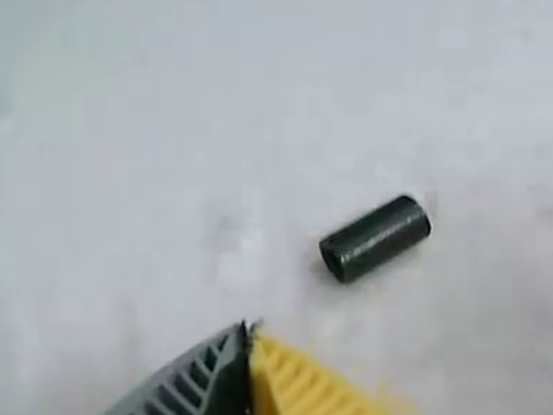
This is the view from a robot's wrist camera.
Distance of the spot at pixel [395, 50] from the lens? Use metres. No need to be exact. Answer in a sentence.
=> Relative to the camera, the spot at pixel [395, 50] sits at a depth of 0.28 m.
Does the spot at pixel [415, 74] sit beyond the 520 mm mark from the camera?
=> nope
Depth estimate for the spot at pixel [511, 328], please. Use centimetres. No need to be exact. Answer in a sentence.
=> The range from the camera to the spot at pixel [511, 328] is 20 cm.
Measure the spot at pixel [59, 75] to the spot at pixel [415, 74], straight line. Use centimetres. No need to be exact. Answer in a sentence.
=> From the spot at pixel [59, 75] to the spot at pixel [415, 74] it is 16 cm.
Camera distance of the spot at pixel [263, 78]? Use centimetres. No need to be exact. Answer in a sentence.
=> The spot at pixel [263, 78] appears at a camera distance of 28 cm.
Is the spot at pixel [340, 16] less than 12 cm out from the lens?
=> nope
